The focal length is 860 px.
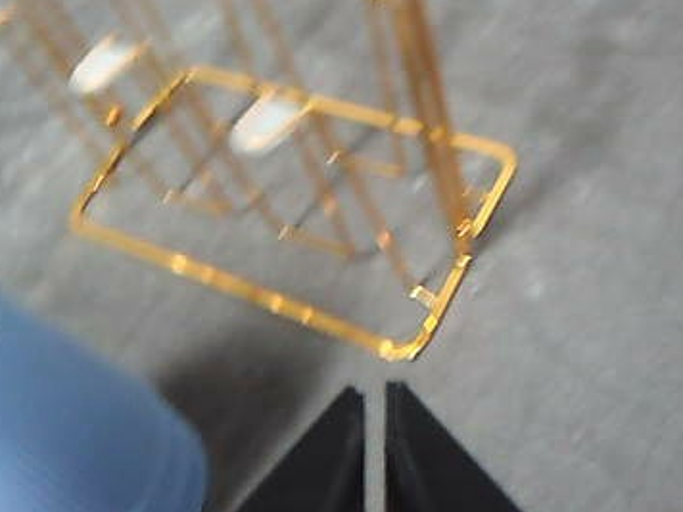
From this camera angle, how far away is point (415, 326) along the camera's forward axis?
0.405m

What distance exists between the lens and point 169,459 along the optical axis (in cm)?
37.5

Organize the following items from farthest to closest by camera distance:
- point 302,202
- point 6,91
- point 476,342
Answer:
point 6,91 > point 302,202 > point 476,342

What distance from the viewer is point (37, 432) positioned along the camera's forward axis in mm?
300

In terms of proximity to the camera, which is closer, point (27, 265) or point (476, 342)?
point (476, 342)

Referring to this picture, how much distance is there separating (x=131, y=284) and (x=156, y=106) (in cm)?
12.9

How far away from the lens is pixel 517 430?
1.202 ft

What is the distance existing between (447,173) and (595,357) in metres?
0.102

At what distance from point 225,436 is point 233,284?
8.0cm

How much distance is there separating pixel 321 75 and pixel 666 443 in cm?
28.6

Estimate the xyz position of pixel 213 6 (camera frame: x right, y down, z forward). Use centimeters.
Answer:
(-8.6, -16.8, 57.7)

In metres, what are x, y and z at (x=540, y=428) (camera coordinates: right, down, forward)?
(0.083, 0.072, 0.364)

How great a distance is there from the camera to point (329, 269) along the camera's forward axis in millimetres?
437

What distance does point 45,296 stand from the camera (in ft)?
1.555

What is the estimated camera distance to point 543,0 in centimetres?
50.0

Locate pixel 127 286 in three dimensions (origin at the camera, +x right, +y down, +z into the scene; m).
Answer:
(-0.113, 0.016, 0.463)

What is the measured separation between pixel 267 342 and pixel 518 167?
15.5cm

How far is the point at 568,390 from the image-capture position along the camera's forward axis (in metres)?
0.370

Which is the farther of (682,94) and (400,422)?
(682,94)

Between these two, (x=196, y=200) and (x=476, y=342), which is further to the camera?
(x=196, y=200)

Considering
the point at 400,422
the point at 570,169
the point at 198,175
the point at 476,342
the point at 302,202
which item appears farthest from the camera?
the point at 198,175

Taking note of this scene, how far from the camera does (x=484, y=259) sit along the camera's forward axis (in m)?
0.415

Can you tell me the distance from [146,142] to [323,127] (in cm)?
11.1
